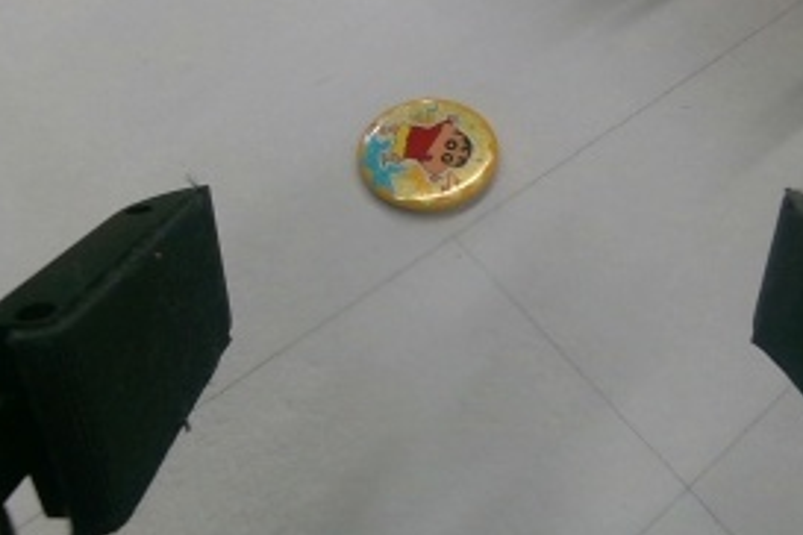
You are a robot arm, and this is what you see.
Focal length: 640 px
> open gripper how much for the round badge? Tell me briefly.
Approximately 0.044 m.
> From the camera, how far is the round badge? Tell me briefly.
About 0.198 m.
